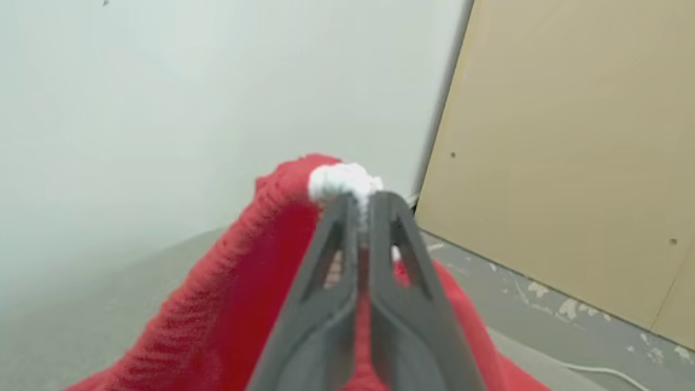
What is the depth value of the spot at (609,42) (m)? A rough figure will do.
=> 1.11 meters.
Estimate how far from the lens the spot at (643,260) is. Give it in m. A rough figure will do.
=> 1.18 meters, roughly.
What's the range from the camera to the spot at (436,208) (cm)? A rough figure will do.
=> 141 centimeters.
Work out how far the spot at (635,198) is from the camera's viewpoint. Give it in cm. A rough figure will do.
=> The camera is 116 centimeters from the spot at (635,198).
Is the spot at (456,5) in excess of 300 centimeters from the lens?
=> no
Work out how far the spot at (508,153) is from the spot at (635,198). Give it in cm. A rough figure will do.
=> That's roughly 27 centimeters.
